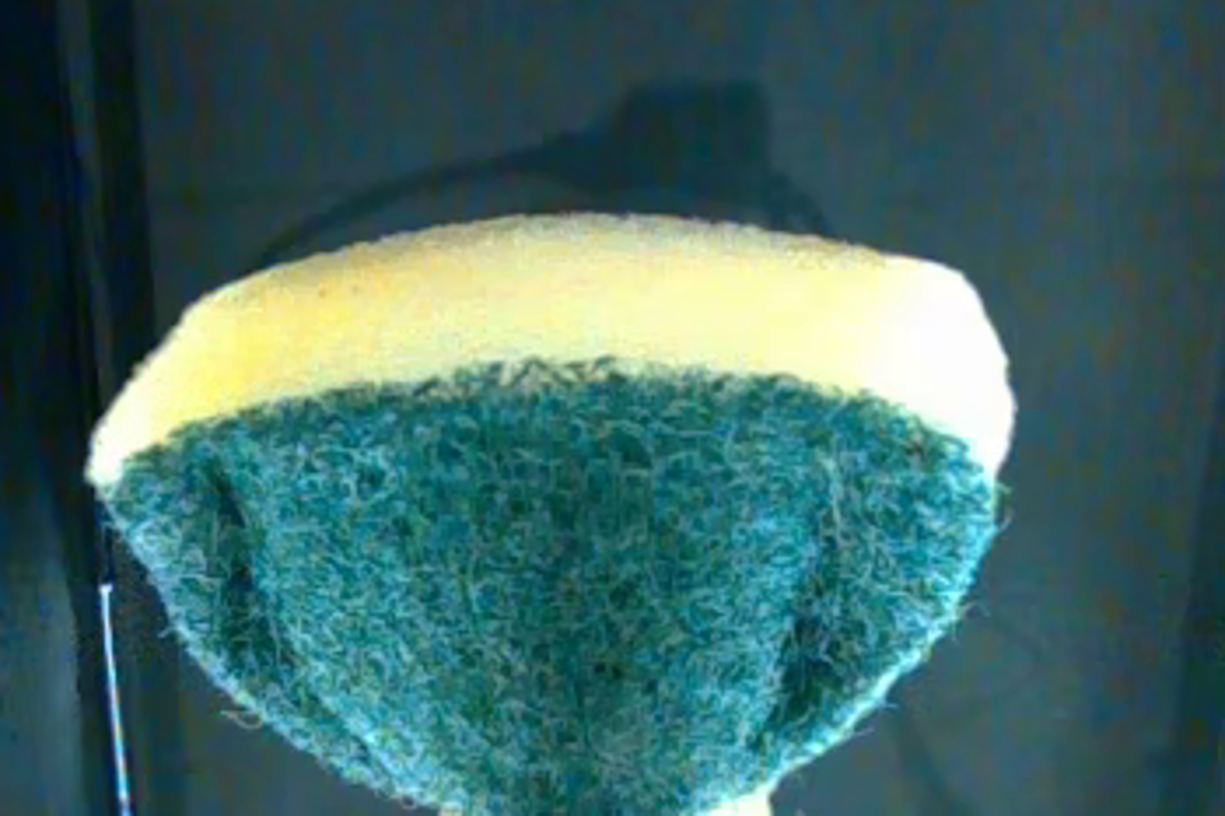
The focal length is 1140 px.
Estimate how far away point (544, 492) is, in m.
0.062
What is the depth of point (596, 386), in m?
0.059
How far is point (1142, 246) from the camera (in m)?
0.155
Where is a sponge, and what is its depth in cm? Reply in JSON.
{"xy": [540, 471], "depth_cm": 6.2}
